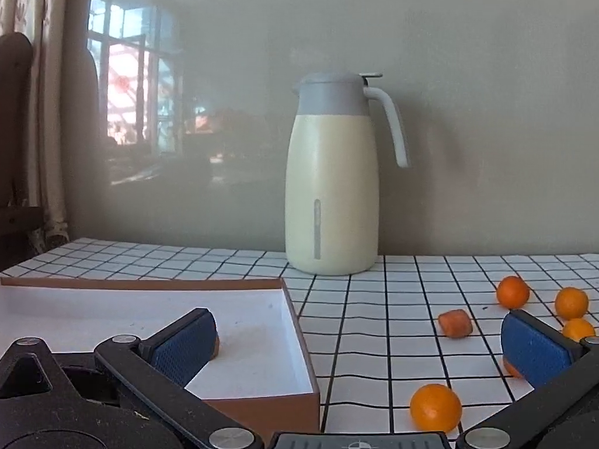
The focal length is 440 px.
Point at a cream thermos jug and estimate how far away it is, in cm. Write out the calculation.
Location: (332, 177)
Edge pixels: (344, 274), (349, 73)
Span in pixels = √((349 − 344)² + (274 − 73)²) = 201 px
Actual span ≈ 27.2 cm
Depth = focal length × actual span / span in pixels = 440 × 27.2 / 201 = 59.5 cm
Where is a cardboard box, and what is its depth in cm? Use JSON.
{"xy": [261, 377], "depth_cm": 33.2}
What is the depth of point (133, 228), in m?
0.754
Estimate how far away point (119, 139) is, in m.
0.732
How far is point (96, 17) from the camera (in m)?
0.697
